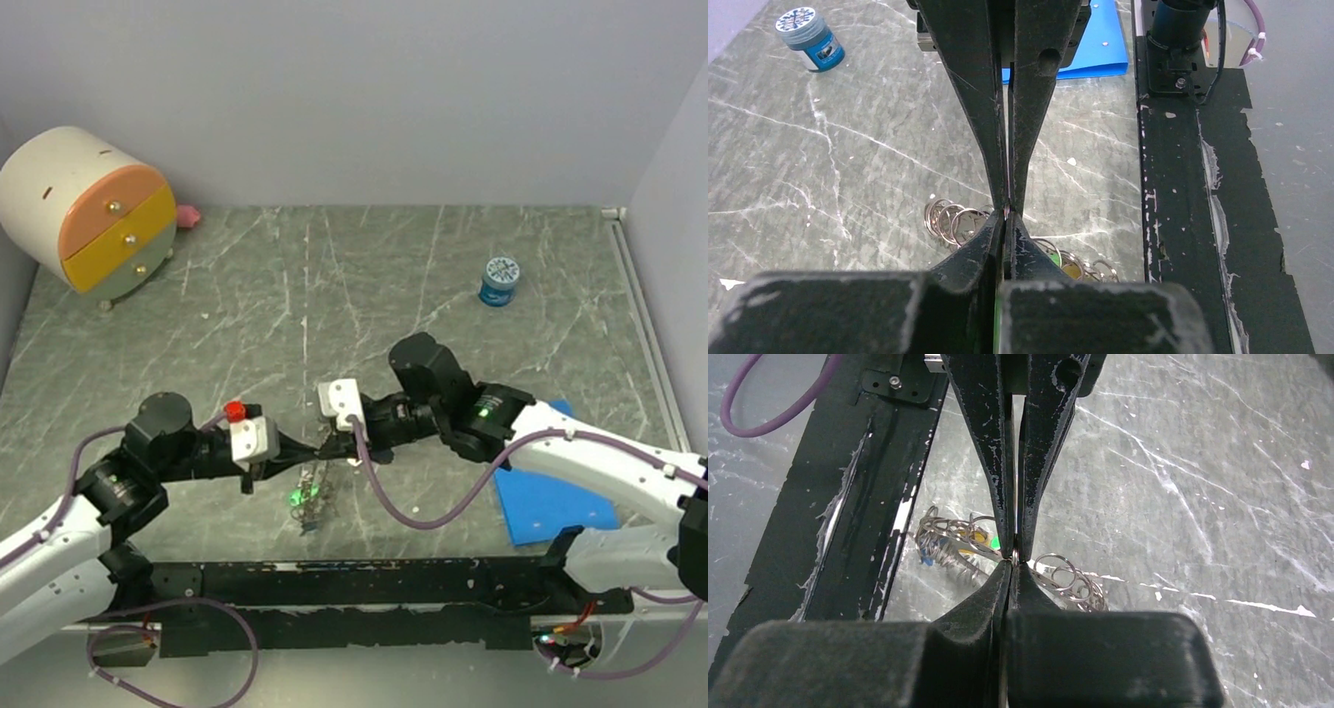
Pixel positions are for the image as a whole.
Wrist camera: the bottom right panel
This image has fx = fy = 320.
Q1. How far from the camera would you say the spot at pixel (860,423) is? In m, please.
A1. The spot at pixel (860,423) sits about 0.32 meters away.

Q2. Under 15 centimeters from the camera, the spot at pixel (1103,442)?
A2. No.

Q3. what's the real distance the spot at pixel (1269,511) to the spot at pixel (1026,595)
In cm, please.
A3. They're about 38 centimeters apart.

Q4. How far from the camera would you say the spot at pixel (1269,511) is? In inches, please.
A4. The depth is 14 inches.

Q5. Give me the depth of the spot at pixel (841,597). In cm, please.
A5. Roughly 28 centimeters.

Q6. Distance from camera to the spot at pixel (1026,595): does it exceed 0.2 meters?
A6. No.

